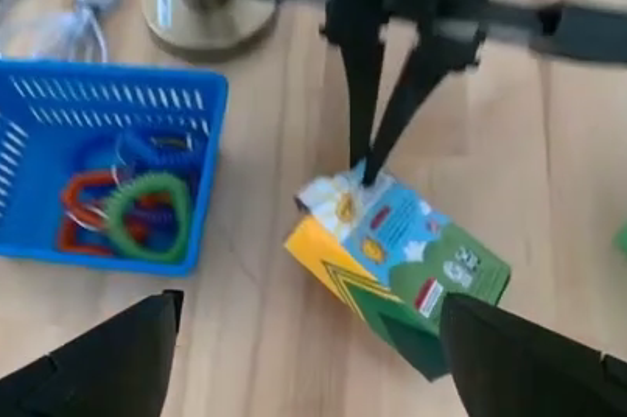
The blue slotted plastic bin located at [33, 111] — how far ahead of the fingertips along the approach axis (m)? Answer in JSON. Answer: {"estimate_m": 0.230}
I'm aiming for the blue slotted plastic bin: left or right from here? Answer in JSON. Answer: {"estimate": "left"}
In the end effector frame, what up/down move lines me up with the blue slotted plastic bin (m)? Answer in JSON. Count down as positive. Answer: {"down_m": -0.018}
